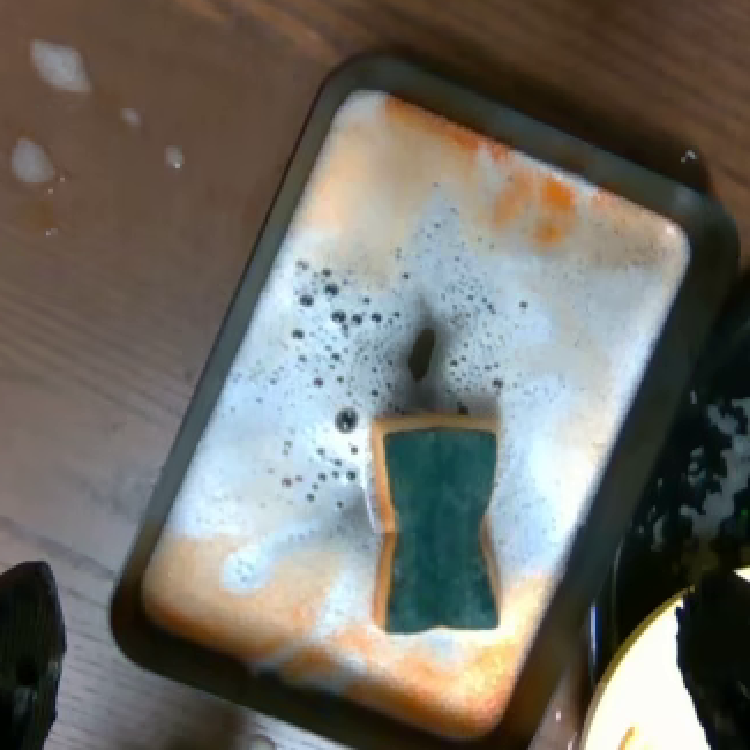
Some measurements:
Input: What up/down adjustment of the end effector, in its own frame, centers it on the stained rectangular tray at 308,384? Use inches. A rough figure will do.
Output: 4 down
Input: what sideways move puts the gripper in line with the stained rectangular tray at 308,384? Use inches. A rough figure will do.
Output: 1 to the left
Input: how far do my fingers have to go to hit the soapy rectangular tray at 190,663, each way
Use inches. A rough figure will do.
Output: 3 to the left; 8 down; 7 forward
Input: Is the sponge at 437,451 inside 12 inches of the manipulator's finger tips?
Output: Yes.
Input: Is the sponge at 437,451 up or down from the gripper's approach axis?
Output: down
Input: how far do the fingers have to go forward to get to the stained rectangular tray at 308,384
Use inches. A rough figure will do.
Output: 9
